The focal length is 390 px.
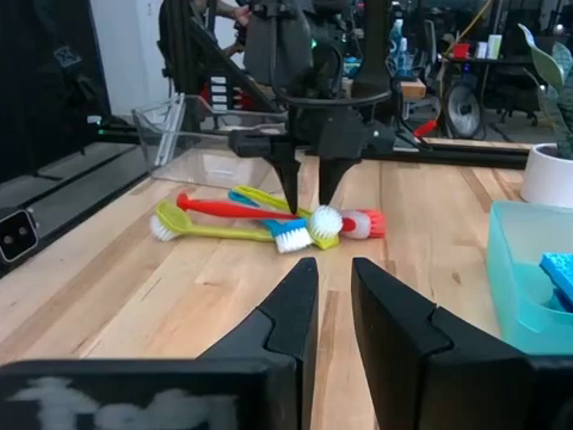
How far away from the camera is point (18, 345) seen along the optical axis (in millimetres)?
312

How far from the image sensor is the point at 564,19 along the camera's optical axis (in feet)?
10.684

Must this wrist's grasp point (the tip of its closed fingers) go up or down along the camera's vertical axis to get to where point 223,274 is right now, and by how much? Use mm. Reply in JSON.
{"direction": "down", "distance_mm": 42}

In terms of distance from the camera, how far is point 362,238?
1.514ft

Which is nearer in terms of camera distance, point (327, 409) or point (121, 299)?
point (327, 409)

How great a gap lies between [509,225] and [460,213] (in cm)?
12.4

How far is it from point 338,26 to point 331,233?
214 mm

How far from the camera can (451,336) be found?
0.063 metres

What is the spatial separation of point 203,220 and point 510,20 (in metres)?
4.027

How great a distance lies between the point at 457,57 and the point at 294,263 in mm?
3832

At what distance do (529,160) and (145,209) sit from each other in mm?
555

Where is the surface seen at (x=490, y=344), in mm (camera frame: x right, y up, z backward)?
(32, -20, -60)

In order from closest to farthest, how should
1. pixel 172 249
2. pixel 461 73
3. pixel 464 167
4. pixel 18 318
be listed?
1. pixel 18 318
2. pixel 172 249
3. pixel 464 167
4. pixel 461 73

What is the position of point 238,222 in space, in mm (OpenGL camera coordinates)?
(-61, -10, -501)

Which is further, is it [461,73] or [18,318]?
[461,73]

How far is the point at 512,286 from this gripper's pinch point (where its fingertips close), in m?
0.238

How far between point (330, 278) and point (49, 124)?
11.440 feet

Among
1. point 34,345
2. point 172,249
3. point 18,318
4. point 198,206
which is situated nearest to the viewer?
point 34,345

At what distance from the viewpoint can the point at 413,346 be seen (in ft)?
0.201

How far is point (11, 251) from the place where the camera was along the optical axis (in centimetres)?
39.7

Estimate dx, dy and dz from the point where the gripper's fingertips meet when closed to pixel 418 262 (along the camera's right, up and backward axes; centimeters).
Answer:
(12.8, -3.3, -30.8)

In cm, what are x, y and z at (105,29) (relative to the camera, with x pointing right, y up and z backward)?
(-159.6, 164.3, -349.0)

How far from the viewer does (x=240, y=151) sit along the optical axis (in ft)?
1.293

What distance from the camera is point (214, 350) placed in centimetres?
6.2

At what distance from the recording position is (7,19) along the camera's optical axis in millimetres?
2738

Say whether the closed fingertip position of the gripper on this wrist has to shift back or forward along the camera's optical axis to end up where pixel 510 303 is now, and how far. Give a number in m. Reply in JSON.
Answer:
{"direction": "forward", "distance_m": 0.183}

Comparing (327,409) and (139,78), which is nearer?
(327,409)
